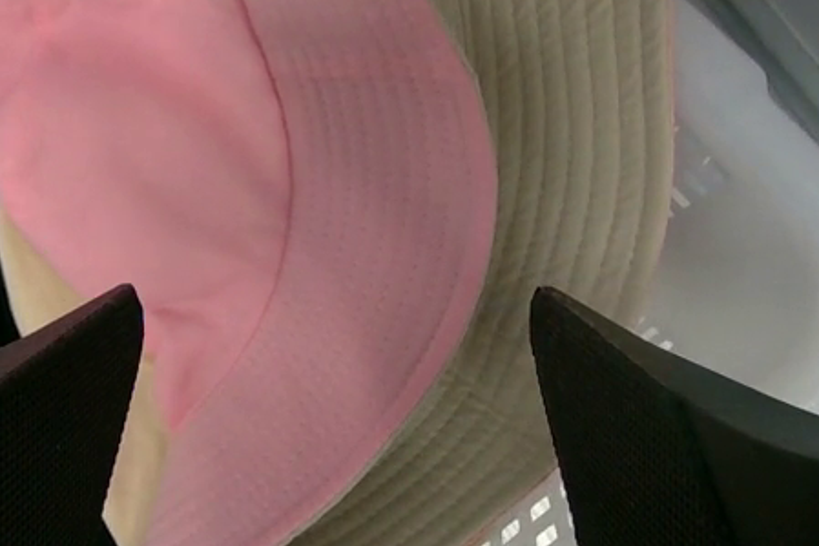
Q: The distance from the gripper fingertips to the basket seen at (801, 302) is what?
A: 12.6 centimetres
